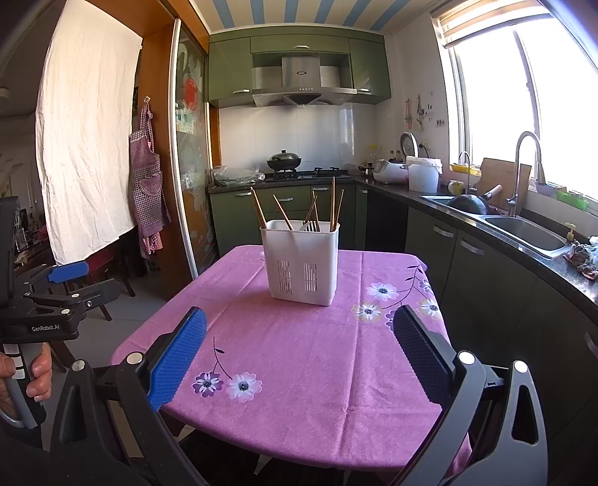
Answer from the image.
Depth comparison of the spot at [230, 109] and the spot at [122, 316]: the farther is the spot at [230, 109].
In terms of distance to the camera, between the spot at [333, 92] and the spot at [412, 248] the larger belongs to the spot at [333, 92].
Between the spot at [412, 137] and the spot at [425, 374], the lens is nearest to the spot at [425, 374].
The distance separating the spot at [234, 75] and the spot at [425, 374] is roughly 2.34 meters.
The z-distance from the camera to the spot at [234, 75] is 1.63 meters.
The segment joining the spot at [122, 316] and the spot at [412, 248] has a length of 2.16 meters.
